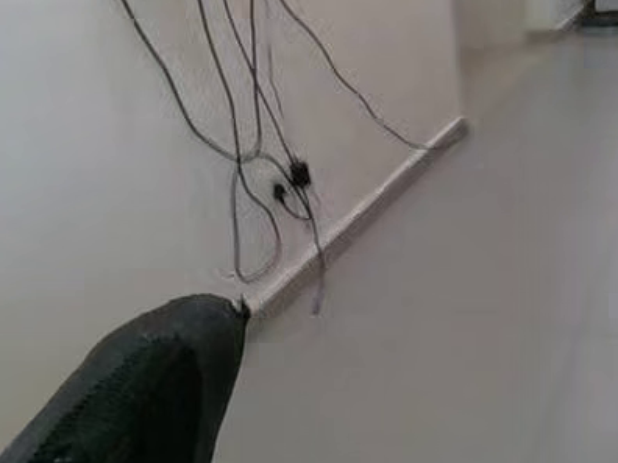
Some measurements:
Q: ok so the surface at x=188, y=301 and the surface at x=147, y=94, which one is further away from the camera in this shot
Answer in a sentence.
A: As for the surface at x=188, y=301 and the surface at x=147, y=94, the farther away is the surface at x=147, y=94.
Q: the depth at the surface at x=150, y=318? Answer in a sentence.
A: Relative to the camera, the surface at x=150, y=318 sits at a depth of 3.5 inches.
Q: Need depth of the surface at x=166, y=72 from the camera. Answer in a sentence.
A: The distance from the camera to the surface at x=166, y=72 comes out to 43.6 inches.
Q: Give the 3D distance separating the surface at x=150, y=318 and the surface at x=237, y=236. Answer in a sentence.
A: Between the surface at x=150, y=318 and the surface at x=237, y=236, the distance is 48.1 inches.
